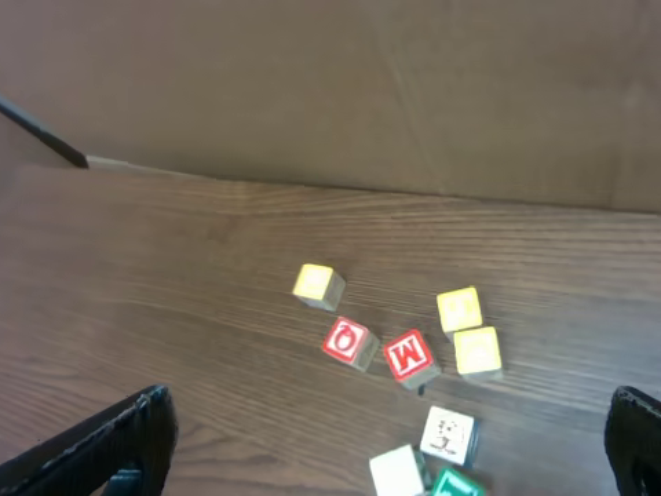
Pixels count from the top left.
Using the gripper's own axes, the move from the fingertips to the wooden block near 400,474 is 0.7 centimeters right, 18.5 centimeters down and 13.0 centimeters forward.
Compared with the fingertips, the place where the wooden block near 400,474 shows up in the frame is lower.
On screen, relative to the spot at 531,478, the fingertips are higher.
